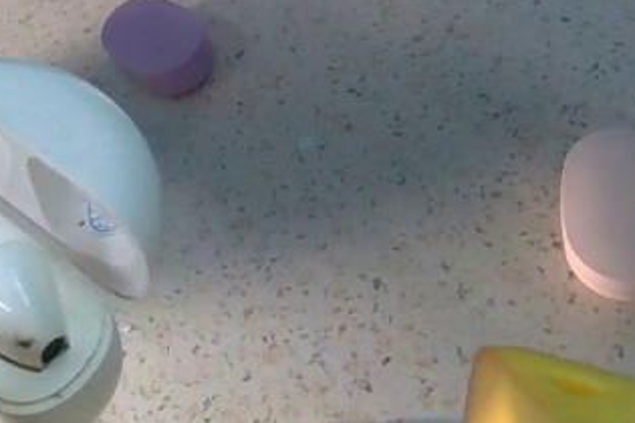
Determine whether the lilac stub at (x=156, y=39) is narrower than 69 mm.
Yes.
Of the lilac stub at (x=156, y=39) and the white stemmed earbud at (x=3, y=305), which one is farther from the camera?
The lilac stub.
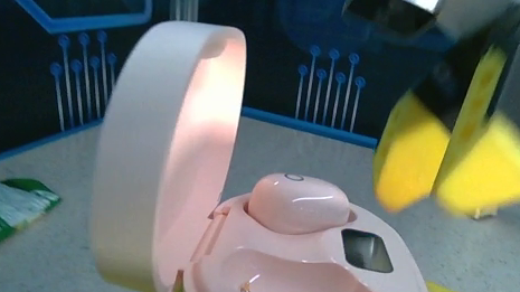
Determine whether the small white earbud at (x=292, y=204) is narrower than 25 mm.
Yes.
